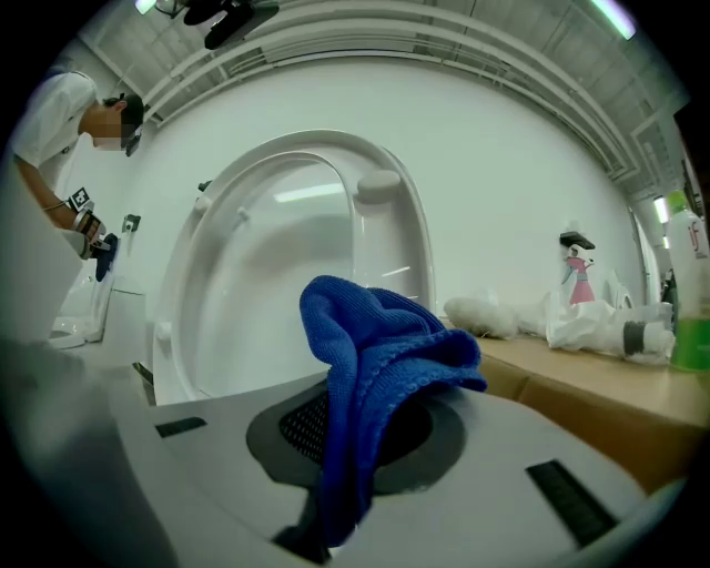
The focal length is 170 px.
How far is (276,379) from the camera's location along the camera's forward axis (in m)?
0.195

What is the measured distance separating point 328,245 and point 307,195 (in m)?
0.118

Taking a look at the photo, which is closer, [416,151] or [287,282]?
[287,282]

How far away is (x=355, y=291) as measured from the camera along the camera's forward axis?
3.78 inches

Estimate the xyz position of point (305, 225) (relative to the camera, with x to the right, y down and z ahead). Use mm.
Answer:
(-85, -98, 253)

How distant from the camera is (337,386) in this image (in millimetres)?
76

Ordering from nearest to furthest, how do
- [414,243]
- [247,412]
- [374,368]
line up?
[247,412]
[374,368]
[414,243]

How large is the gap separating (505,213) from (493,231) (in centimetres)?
13.4

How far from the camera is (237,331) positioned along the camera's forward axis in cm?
21.9

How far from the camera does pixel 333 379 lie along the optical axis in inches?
3.02

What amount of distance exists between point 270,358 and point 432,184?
2.463 feet

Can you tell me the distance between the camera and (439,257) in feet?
1.766

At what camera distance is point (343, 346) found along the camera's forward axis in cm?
8.3

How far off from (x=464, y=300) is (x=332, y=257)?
11.25 inches

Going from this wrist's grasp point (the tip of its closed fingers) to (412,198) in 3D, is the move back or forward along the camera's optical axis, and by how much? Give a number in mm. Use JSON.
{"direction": "forward", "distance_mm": 28}

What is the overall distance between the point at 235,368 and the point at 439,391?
0.273 meters

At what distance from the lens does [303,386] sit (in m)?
0.085

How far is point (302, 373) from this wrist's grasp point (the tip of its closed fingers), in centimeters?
12.3

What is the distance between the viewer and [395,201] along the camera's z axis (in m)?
0.143

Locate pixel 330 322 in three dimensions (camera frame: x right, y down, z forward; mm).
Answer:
(-15, 19, 88)

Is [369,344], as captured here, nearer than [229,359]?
Yes

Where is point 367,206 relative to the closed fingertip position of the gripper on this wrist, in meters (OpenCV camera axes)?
(0.016, -0.128, 0.042)

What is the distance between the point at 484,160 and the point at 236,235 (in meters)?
1.037

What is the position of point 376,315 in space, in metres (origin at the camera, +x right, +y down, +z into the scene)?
(0.010, 0.017, 0.095)

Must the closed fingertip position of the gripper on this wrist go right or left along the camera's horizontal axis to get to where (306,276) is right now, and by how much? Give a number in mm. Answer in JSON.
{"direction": "left", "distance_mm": 66}

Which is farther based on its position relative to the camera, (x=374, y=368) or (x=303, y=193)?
(x=303, y=193)

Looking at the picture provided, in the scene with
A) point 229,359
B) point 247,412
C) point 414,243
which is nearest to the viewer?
point 247,412
